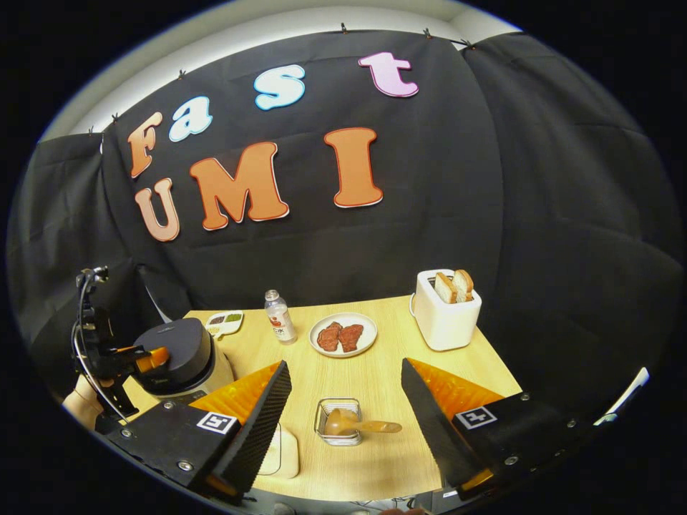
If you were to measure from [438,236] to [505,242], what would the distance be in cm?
28.0

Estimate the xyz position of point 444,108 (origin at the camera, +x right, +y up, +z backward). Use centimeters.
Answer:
(35.2, 59.1, -57.4)

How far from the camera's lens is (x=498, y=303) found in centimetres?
76.6

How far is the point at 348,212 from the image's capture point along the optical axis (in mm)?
747

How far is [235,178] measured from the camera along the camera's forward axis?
0.700 metres

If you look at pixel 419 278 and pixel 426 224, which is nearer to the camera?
pixel 419 278

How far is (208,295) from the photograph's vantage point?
0.922 meters

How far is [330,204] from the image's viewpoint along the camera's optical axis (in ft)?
2.421

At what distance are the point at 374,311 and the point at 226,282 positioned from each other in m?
0.622

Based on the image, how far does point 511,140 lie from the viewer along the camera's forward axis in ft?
1.759

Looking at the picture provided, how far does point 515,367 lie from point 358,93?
129.6 centimetres

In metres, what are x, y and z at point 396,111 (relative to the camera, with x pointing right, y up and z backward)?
(0.174, 0.547, -0.598)

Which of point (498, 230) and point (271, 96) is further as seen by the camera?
point (498, 230)

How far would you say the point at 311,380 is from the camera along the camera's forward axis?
1.601 ft

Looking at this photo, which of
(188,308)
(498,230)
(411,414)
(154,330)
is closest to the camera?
(411,414)

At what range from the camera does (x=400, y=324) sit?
662 mm

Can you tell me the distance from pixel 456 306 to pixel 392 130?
0.621 m

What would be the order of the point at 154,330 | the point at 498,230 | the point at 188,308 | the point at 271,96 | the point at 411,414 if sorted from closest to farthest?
1. the point at 411,414
2. the point at 154,330
3. the point at 271,96
4. the point at 498,230
5. the point at 188,308

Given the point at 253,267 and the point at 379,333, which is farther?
the point at 253,267

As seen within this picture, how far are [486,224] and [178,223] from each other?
122.6cm

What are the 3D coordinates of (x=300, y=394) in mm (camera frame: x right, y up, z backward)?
(-99, -363, -441)

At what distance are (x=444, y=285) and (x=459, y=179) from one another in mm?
449

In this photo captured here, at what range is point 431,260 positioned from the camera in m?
0.796
